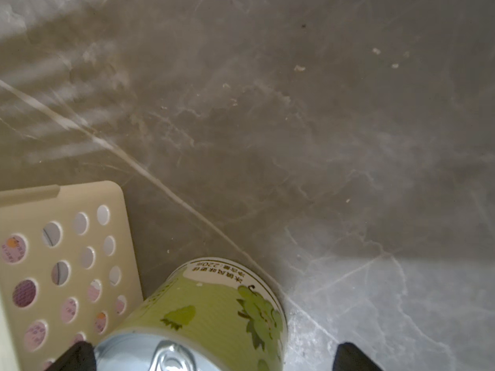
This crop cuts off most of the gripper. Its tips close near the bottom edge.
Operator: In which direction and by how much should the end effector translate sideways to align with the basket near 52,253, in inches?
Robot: 2.2 left
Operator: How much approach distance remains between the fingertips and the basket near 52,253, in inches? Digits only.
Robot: 0.5
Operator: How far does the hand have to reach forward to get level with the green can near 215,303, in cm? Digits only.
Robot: 1.5
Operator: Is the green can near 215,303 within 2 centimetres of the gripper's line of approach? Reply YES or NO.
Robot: YES.
